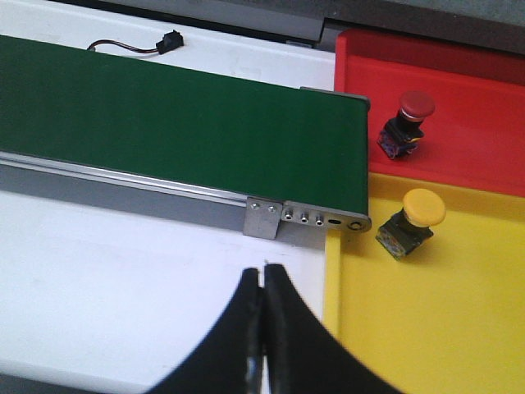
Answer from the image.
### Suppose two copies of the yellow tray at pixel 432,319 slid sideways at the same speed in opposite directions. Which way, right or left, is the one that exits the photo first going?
Right

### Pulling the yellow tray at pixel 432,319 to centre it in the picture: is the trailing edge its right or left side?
Right

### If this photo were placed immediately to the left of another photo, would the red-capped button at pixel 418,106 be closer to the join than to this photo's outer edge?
Yes

